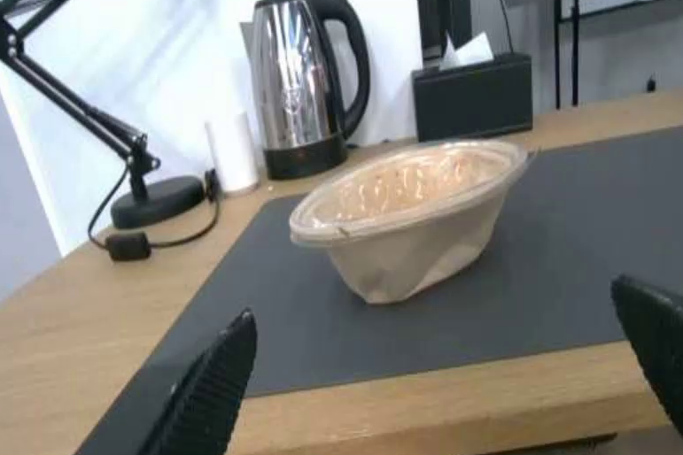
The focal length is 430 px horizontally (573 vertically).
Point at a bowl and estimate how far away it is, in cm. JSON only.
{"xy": [400, 221], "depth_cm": 29.2}
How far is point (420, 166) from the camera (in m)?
0.430
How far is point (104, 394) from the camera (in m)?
0.320
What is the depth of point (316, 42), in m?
0.731
